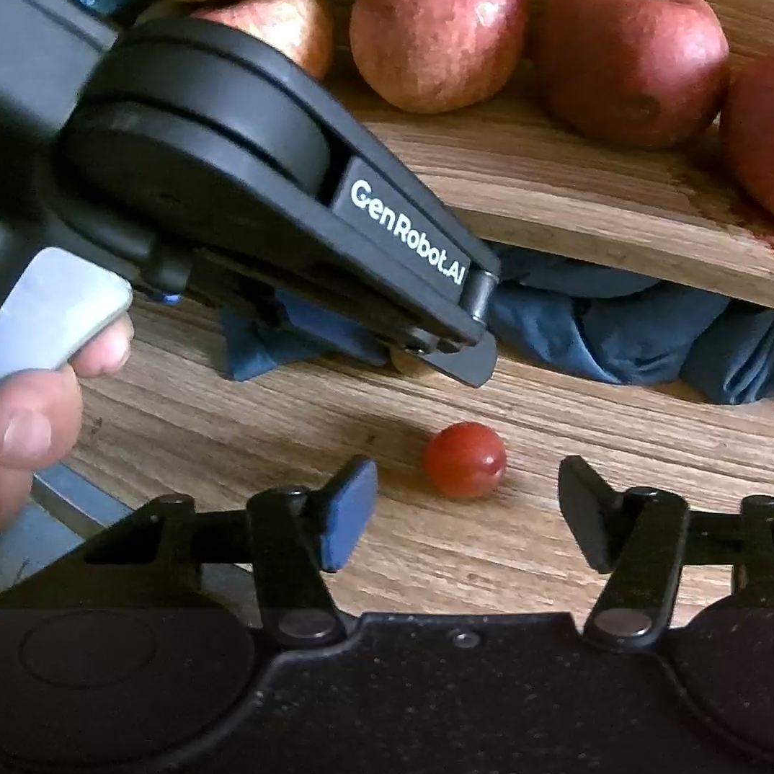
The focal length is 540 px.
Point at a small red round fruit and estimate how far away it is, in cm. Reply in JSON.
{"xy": [464, 460], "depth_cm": 16.2}
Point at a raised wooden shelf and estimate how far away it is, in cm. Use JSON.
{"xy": [566, 194], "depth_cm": 16.1}
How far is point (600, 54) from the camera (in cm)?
14.3
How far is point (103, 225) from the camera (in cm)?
7.5
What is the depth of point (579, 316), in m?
0.192
